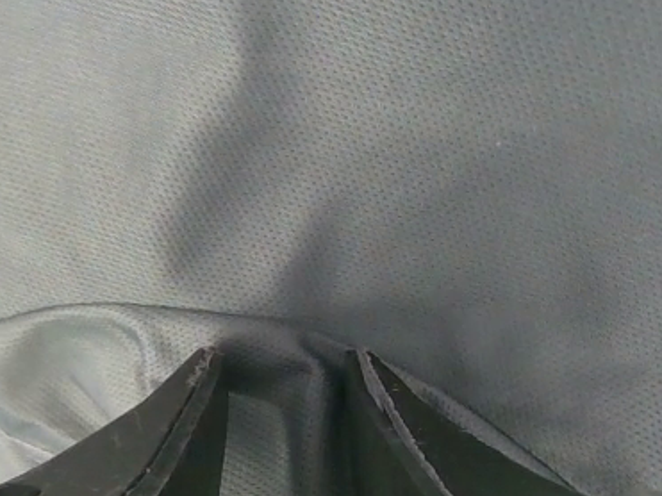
Determine the distance from pixel column 279, row 359 to pixel column 457, row 2. Answer in inches. Leave out the unit. -> 3.0
For this image, is pixel column 470, row 307 less than 3 in away from the camera? (yes/no) -> No
depth from camera for pixel column 584, row 193
Answer in inches. Leave out the unit. -> 4.8
What's the distance from my viewpoint to pixel column 413, row 56 (inches)? Leave out the unit. -> 4.7
What's the distance to pixel column 457, row 2 from the camera position (inches)? Leave out the unit. -> 4.5
Using depth, how far is pixel column 405, row 316 from pixel column 470, row 307 (inches)? Leave out the unit. -> 0.5
Can you estimate how far pixel column 413, row 56 is from pixel column 584, row 193 (inches)? Leave out the unit. -> 1.5
Depth of pixel column 405, row 316 from the viewer (inches)? Leave out the unit. -> 5.5
